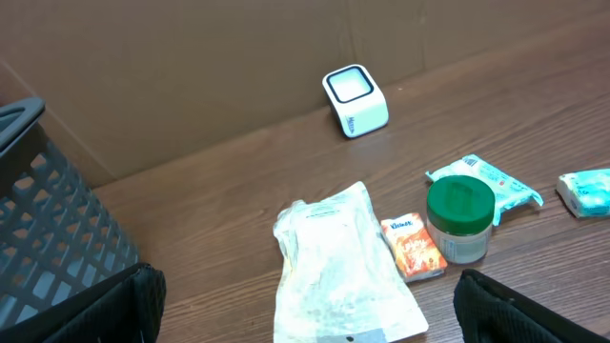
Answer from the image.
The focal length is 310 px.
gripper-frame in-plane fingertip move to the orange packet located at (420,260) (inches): 5.1 right and 6.6 down
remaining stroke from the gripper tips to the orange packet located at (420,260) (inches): 7.7
